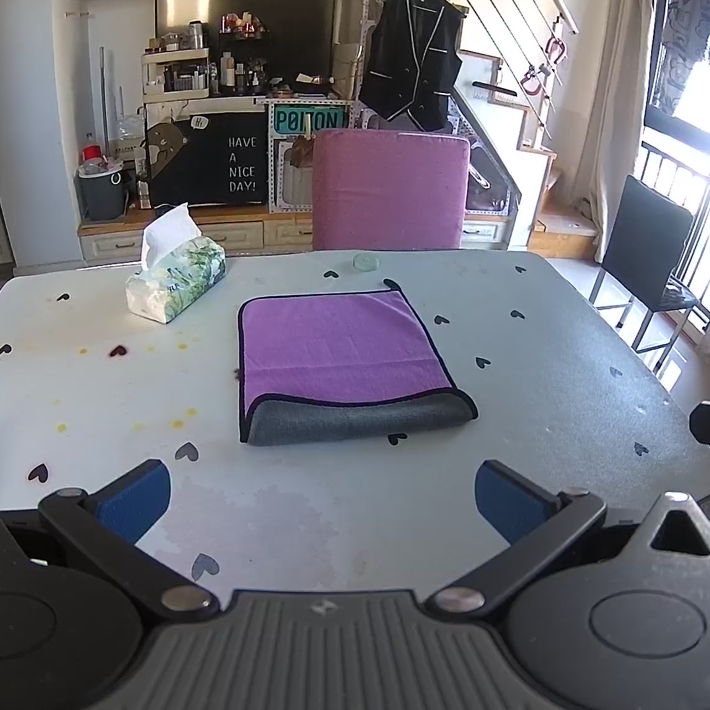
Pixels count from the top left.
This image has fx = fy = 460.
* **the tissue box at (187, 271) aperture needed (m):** 0.088
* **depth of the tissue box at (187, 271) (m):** 0.724
